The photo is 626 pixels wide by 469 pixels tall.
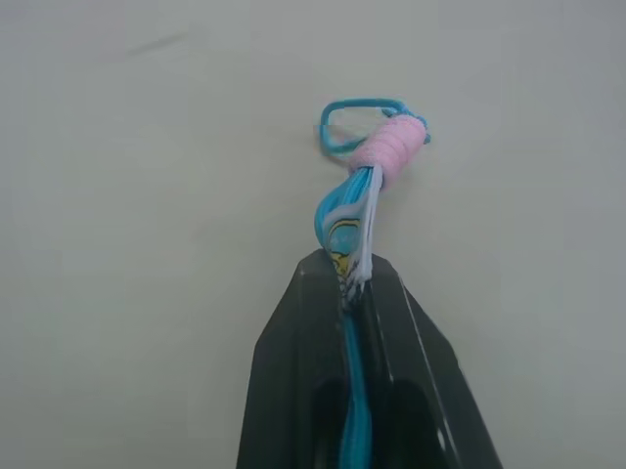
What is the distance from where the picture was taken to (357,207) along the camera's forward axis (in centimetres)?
9.2

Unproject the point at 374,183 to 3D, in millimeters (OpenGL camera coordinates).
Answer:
(15, 13, -95)

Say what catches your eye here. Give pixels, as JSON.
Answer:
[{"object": "thin blue-and-pink cord", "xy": [363, 200]}]

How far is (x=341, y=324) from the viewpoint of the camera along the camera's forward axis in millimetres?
63

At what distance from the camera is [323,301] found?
0.219ft

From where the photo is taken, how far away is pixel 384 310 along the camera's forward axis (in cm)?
6.6

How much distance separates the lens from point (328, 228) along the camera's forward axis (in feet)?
0.310

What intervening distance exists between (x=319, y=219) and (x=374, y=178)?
1.8 centimetres

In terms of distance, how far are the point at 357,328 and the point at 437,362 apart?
1.5 centimetres

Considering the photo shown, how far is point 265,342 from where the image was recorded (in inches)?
2.60

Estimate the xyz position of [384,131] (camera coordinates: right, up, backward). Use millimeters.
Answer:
(21, 30, -110)

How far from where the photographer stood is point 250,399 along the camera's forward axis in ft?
0.195

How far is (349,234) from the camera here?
0.090m
